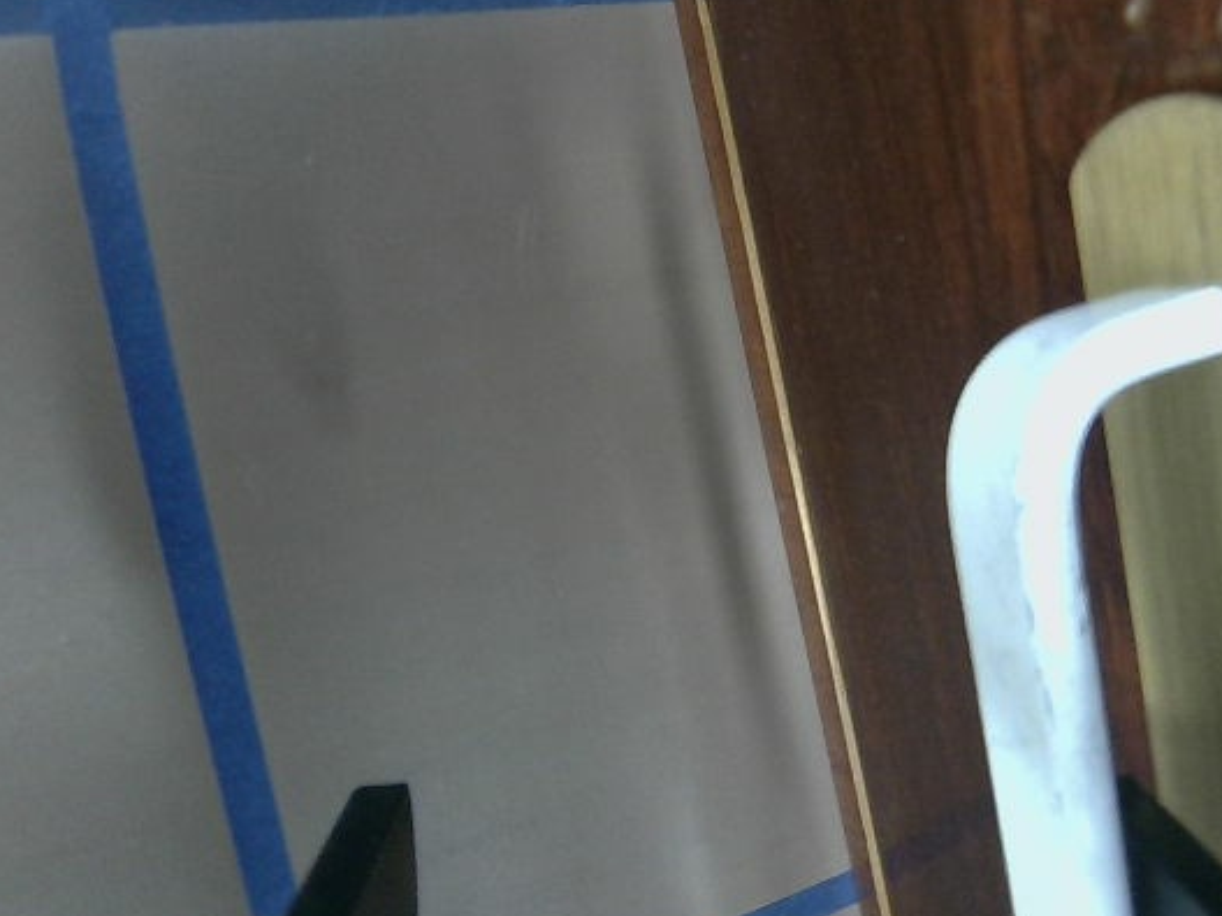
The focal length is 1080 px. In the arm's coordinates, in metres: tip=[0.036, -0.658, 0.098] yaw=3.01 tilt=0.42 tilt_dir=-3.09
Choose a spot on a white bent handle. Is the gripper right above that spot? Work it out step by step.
White bent handle: pixel (1033, 400)
Going straight down, the gripper lands at: (529, 647)
Gap right in the picture ≈ 0.013 m
Gap up in the picture ≈ 0.060 m
Picture right, in the arm's axes = (cos(yaw), sin(yaw)) = (cos(3.01), sin(3.01)) = (-0.991, 0.131)
Picture up, in the arm's axes = (-sin(yaw), cos(yaw)) = (-0.131, -0.991)
Move = gap right × picture right + gap up × picture up = 0.013 × (-0.991, 0.131) + 0.060 × (-0.131, -0.991) = (-0.021, -0.058) m
Goal = tip + move = (0.036, -0.658) + (-0.021, -0.058) = (0.015, -0.716) m
Distance to move = √((-0.021)² + (-0.058)²) = 0.062 m
Lined up (within 0.02 m)? 0.062 ≥ 0.02, so no
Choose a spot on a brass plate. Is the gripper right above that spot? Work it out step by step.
Brass plate: pixel (1188, 191)
Going straight down, the gripper lands at: (529, 647)
Gap right in the picture ≈ 0.036 m
Gap up in the picture ≈ 0.083 m
Picture right, in the arm's axes = (cos(yaw), sin(yaw)) = (cos(3.01), sin(3.01)) = (-0.991, 0.131)
Picture up, in the arm's axes = (-sin(yaw), cos(yaw)) = (-0.131, -0.991)
Move = gap right × picture right + gap up × picture up = 0.036 × (-0.991, 0.131) + 0.083 × (-0.131, -0.991) = (-0.047, -0.078) m
Goal = tip + move = (0.036, -0.658) + (-0.047, -0.078) = (-0.011, -0.736) m
Distance to move = √((-0.047)² + (-0.078)²) = 0.091 m
Lined up (within 0.02 m)? 0.091 ≥ 0.02, so no
